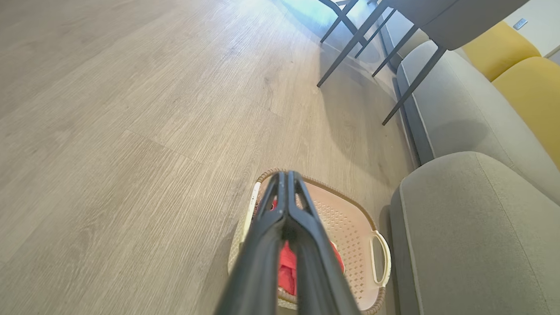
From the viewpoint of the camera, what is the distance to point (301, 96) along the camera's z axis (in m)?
0.974

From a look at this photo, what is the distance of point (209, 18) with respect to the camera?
99.3 centimetres

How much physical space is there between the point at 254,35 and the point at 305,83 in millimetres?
324

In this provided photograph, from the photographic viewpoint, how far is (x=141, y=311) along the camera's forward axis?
0.396 metres

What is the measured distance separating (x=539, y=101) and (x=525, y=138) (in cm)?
69.9

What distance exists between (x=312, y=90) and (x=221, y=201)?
26.49 inches

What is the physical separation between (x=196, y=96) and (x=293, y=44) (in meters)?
0.698

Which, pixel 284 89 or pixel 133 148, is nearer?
pixel 133 148

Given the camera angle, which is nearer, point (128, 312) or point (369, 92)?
point (128, 312)

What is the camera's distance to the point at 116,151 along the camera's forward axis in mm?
532

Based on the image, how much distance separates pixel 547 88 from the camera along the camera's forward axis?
1.301 metres

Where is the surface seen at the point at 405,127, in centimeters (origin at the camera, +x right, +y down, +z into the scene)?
(68.4, -16.5, 126.9)

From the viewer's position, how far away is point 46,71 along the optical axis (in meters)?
0.564

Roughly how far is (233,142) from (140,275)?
0.375 metres

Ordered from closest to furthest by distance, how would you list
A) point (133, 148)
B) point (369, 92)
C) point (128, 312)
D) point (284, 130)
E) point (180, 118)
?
point (128, 312)
point (133, 148)
point (180, 118)
point (284, 130)
point (369, 92)

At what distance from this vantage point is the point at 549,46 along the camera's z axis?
5.834ft

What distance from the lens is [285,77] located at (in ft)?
3.277

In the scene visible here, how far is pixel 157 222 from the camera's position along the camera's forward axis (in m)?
0.480

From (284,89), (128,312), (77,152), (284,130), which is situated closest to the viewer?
(128,312)

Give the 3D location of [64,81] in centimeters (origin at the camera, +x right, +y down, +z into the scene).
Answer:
(-51.2, -18.0, 57.1)

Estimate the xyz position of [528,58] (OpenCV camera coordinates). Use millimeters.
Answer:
(1735, -689, 1494)

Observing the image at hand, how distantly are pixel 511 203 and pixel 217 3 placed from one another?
128.5 cm

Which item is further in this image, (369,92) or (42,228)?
(369,92)
